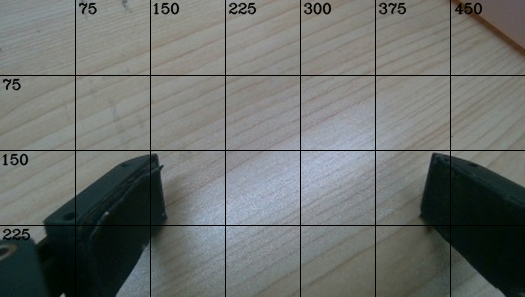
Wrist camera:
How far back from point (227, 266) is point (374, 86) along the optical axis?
1.1 inches
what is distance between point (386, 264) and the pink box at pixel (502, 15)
5.2 inches
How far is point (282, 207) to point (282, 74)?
2.5 inches
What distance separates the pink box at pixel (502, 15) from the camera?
5.1 inches
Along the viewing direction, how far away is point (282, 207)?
4.1 inches
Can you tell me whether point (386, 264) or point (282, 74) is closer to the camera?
point (386, 264)
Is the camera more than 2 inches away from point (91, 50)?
yes
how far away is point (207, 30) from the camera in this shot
5.5 inches
